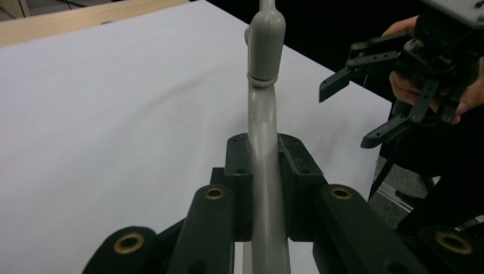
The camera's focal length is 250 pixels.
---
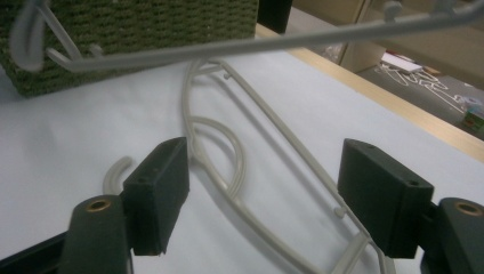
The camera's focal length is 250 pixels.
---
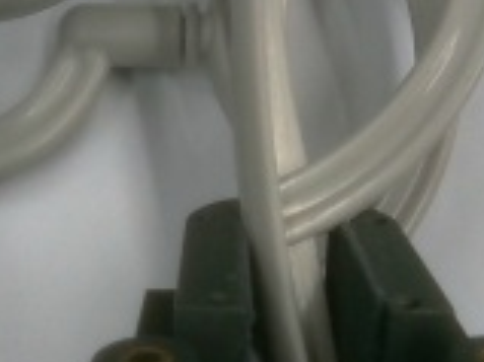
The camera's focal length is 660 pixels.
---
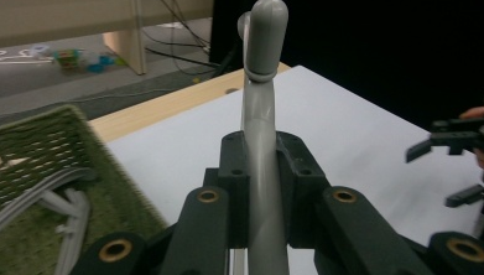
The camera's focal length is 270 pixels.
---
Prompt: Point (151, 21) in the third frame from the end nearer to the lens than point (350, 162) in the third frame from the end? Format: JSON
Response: {"value": false}

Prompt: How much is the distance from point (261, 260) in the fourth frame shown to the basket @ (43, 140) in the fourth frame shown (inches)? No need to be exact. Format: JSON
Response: {"value_in": 14}

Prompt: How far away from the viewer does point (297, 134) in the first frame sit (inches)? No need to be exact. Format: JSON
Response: {"value_in": 15}

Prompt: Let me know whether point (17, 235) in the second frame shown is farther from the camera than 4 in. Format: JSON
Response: {"value": true}

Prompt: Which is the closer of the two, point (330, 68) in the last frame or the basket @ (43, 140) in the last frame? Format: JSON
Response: {"value": "basket @ (43, 140) in the last frame"}

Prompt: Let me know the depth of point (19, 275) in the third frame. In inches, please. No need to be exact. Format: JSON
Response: {"value_in": 5}

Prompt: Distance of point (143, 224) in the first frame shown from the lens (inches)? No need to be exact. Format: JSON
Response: {"value_in": 9}

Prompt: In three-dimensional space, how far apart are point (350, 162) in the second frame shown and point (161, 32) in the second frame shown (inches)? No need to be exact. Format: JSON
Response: {"value_in": 14}

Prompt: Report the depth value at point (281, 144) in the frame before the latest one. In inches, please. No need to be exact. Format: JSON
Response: {"value_in": 4}

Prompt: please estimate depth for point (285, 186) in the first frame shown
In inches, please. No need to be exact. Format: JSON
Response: {"value_in": 3}

